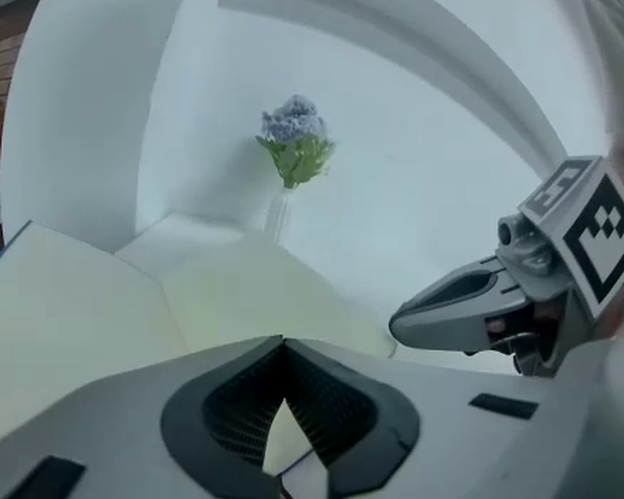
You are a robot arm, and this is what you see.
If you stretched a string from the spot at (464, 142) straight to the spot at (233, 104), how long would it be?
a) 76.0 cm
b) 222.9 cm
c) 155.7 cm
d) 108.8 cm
a) 76.0 cm
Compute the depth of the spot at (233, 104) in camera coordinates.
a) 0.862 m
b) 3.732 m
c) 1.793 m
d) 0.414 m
d) 0.414 m
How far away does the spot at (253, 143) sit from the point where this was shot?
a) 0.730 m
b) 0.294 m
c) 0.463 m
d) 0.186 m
c) 0.463 m
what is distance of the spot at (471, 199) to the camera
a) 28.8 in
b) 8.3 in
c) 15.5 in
a) 28.8 in
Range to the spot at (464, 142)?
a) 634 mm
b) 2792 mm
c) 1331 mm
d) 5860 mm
a) 634 mm
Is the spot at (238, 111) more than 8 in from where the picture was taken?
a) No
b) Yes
b) Yes
